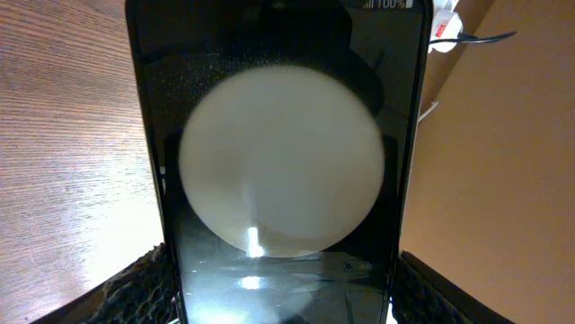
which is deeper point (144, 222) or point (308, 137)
point (144, 222)

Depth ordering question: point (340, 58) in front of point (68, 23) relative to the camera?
yes

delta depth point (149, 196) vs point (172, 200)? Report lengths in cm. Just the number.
16.3

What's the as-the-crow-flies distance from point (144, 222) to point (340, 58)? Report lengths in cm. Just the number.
24.8

